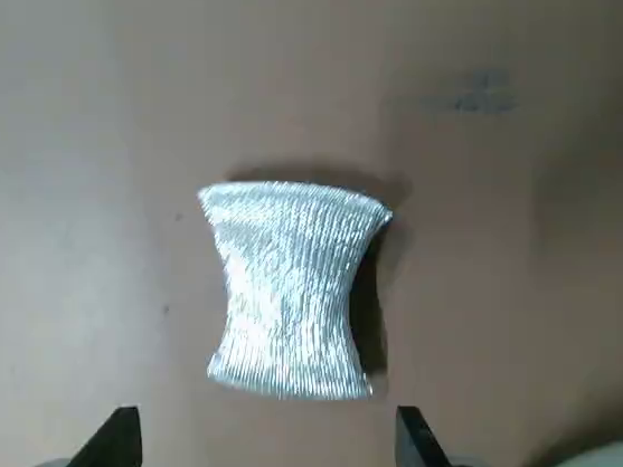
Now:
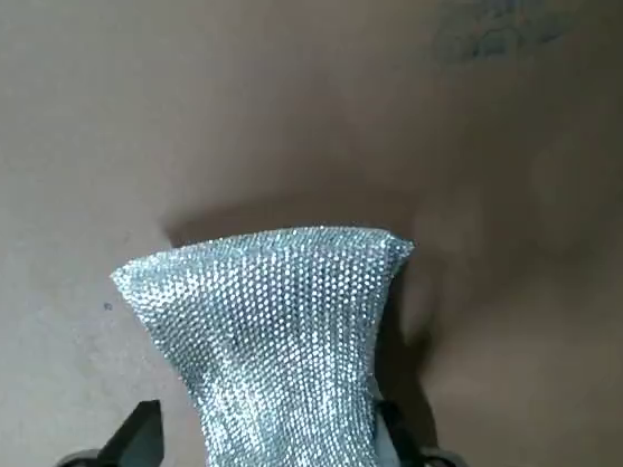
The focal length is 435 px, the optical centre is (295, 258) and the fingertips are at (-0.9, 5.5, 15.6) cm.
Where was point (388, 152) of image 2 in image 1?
[387, 155]
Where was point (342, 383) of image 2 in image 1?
[329, 292]
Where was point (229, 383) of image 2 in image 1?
[255, 277]
